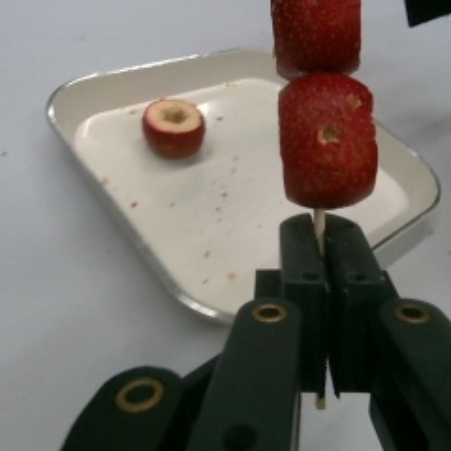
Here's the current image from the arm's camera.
| the fruit at (326, 102) real width | 20 mm |
| distance camera to the fruit at (326, 102) | 81 mm |
| est. length of the fruit at (326, 102) | 28 mm |
| line length the tray at (200, 207) to the fruit at (326, 102) | 109 mm |
| the tray depth estimate | 180 mm |
